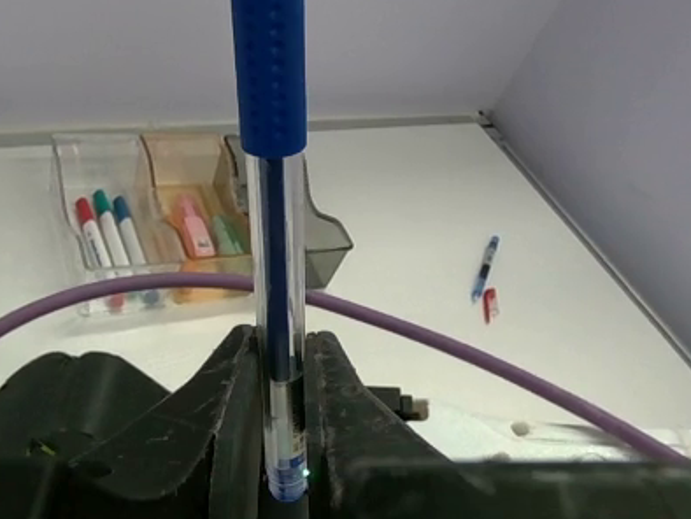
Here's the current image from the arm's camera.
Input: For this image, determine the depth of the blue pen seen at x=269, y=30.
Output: approx. 9.3cm
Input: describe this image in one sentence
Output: A black gripper holds a pen upright close to the camera, over a white table with a compartmented organizer at the back left and a couple of small items on the right.
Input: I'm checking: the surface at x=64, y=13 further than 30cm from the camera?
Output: yes
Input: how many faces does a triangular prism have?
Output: five faces
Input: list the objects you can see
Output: A pen with a blue cap held in a black gripper, a clear and tinted organizer with markers and highlighters, a blue pen and a small red item on the white table, and a purple cable.
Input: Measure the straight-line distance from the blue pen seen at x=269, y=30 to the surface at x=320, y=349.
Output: approx. 5.8cm
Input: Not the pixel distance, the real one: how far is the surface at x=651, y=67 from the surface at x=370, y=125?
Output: approx. 35.5cm
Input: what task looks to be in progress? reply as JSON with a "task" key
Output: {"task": "holding a pen in the gripper above a table, possibly to sort it into the organizer"}
